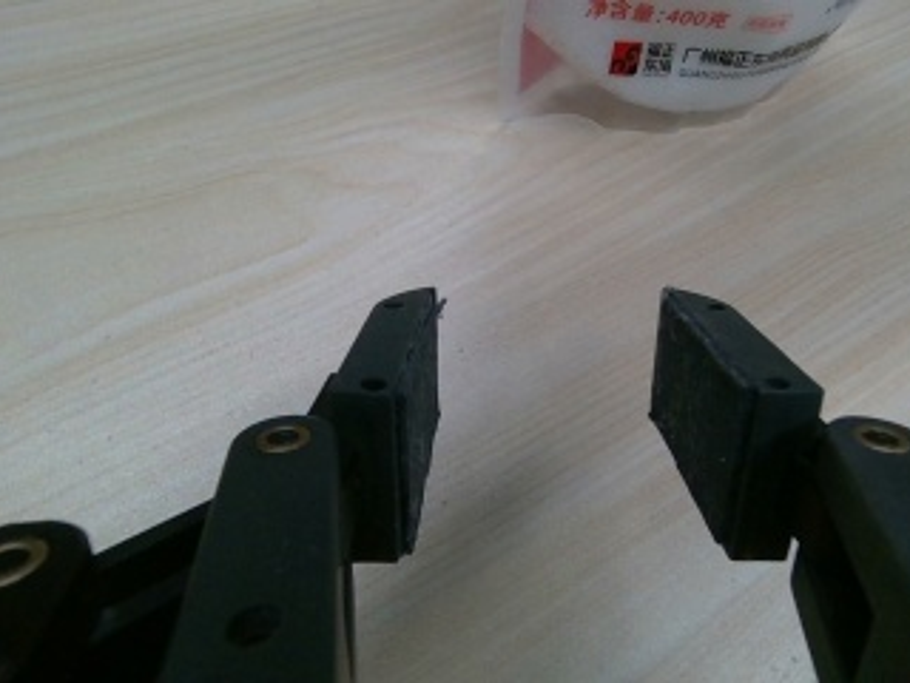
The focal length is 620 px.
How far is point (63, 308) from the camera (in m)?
0.14
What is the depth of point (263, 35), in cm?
19.4
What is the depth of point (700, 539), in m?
0.13
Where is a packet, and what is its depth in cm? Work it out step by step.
Pixel: (678, 58)
Endpoints: (504, 61), (806, 61)
Apparent span = 806 - 504 = 302 px
Physical span ≈ 9.0 cm
Depth = focal length · physical span / apparent span = 620 · 9.0 / 302 = 18.5 cm
